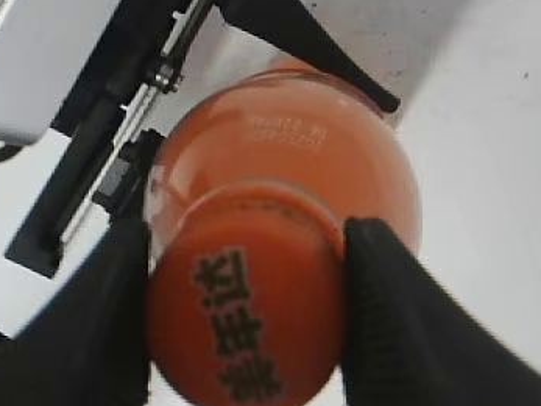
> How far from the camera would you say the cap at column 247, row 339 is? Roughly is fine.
~0.10 metres
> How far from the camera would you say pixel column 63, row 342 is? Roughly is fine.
~0.08 metres
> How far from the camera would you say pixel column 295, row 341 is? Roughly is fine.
~0.10 metres
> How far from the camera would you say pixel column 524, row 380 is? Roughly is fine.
~0.08 metres
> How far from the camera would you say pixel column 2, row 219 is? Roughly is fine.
~0.36 metres
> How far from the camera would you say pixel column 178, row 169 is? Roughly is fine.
~0.15 metres
